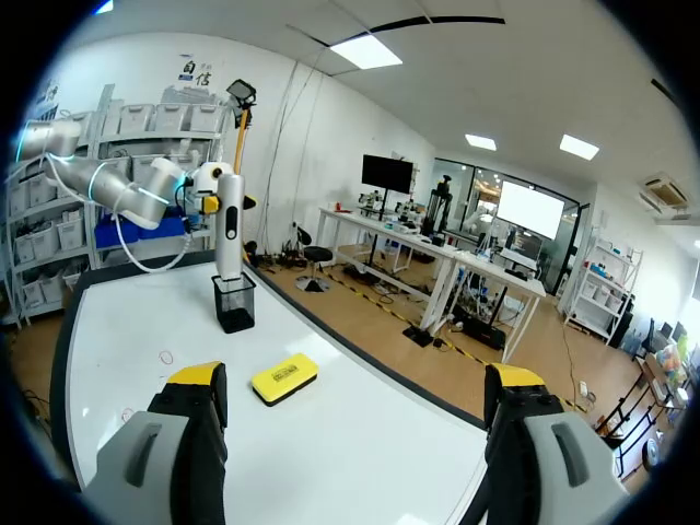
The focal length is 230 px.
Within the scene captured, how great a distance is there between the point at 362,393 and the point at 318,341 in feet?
0.49

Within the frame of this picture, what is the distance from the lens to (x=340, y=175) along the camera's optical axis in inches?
128.70

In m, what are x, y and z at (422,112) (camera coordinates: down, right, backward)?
(-2.638, 1.133, -3.144)

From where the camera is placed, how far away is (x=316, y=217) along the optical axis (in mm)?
3221

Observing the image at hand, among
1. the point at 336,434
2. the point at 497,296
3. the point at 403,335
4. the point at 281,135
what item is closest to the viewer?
the point at 336,434

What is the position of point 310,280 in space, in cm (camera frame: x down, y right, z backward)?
(13.6, -48.9, -243.1)

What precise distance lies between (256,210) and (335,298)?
1389 mm

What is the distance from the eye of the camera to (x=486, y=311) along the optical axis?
234.8 centimetres

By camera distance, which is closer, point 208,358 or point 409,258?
point 208,358

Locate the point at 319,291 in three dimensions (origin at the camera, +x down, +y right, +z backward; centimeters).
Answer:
(23.8, -36.2, -229.8)

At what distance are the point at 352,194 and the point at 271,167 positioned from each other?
1519mm

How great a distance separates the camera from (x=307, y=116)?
2.46 m

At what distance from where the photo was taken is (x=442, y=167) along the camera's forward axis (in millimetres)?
5246

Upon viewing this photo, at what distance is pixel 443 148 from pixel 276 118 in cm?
441.7

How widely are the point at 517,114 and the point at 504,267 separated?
223.5cm

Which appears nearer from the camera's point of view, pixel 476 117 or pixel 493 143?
pixel 476 117

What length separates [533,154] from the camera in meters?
2.99

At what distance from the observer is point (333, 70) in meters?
2.20

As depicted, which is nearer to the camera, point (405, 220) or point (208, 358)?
point (208, 358)

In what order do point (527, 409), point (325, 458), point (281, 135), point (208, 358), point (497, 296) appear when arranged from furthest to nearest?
point (497, 296)
point (281, 135)
point (208, 358)
point (325, 458)
point (527, 409)

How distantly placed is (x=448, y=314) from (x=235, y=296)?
85.09 inches

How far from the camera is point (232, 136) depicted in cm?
190.2

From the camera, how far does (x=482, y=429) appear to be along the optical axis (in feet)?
0.91
